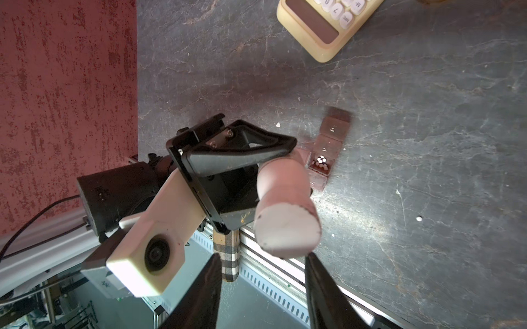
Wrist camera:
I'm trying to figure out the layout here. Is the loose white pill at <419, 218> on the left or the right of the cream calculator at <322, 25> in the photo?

Right.

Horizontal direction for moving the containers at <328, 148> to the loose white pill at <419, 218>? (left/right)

Right.

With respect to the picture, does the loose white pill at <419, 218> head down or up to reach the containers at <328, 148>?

Up.

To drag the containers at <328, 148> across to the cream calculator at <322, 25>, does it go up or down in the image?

Up.

